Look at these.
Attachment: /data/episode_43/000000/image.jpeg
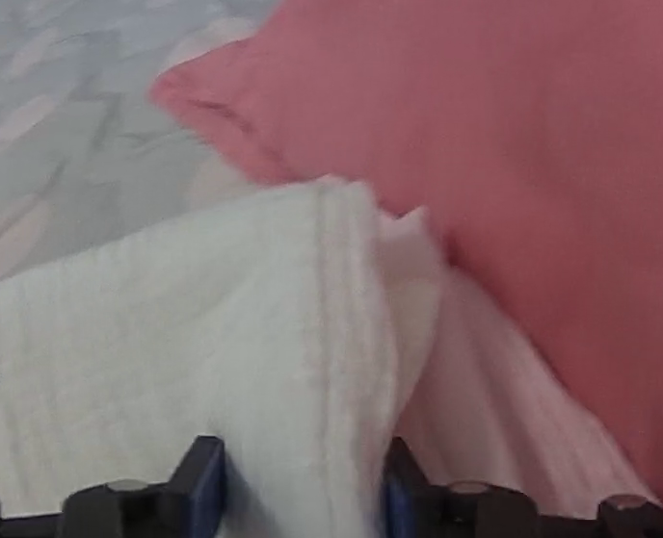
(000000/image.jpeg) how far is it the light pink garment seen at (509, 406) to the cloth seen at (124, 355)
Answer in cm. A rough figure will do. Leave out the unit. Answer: 9
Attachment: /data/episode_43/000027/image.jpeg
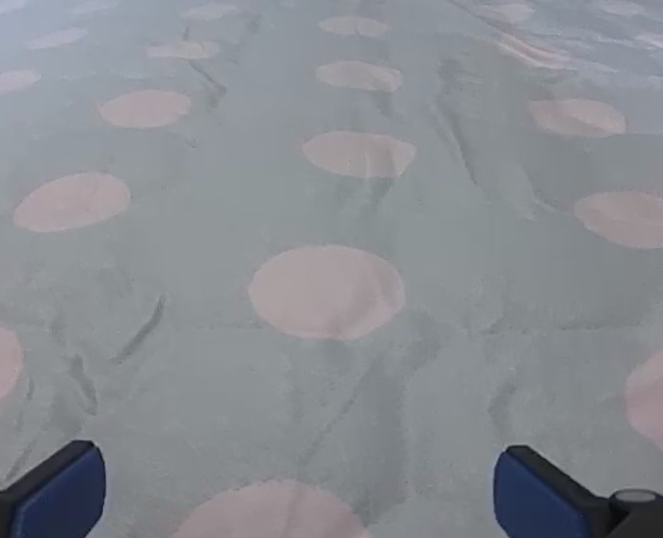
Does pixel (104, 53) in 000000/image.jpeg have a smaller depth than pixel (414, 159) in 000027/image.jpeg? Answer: no
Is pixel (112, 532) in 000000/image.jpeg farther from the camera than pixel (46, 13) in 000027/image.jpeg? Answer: no
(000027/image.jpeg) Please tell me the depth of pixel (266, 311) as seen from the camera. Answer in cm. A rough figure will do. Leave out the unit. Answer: 33
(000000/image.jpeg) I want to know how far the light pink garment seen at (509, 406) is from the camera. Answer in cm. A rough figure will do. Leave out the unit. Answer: 15
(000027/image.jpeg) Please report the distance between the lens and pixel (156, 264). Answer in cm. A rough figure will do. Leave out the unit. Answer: 37
